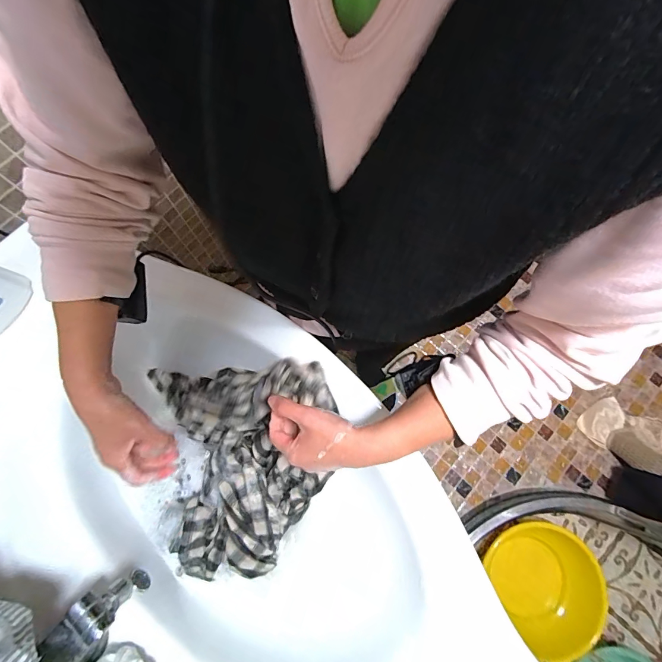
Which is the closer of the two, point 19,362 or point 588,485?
point 19,362

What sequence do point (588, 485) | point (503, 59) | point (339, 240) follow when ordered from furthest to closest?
point (588, 485), point (339, 240), point (503, 59)

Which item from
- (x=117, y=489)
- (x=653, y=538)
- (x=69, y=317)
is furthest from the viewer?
(x=653, y=538)

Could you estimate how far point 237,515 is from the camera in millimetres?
501

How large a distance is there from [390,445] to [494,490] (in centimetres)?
124.2

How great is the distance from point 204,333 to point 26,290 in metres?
0.250

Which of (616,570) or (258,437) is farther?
(616,570)

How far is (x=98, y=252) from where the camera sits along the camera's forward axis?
341mm

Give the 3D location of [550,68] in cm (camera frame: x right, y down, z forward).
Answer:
(8.5, -10.2, 14.3)

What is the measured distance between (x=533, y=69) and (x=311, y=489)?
527 mm

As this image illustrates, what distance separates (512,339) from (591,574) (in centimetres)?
139.1

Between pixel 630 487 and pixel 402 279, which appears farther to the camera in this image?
pixel 630 487

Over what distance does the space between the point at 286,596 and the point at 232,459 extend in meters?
0.232

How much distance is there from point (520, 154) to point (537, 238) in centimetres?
4.7

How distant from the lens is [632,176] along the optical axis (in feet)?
0.505

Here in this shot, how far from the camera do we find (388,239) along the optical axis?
25.1 centimetres

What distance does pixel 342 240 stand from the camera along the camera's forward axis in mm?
274

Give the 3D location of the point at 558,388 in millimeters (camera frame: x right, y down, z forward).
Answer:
(197, 50, 320)

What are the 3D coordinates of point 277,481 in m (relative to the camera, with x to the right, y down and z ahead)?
(-0.073, 0.205, 0.507)

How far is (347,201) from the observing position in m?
0.242

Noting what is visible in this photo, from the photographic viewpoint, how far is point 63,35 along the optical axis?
0.667 feet

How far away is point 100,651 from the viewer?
42.2cm

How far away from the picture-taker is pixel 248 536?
0.501 m
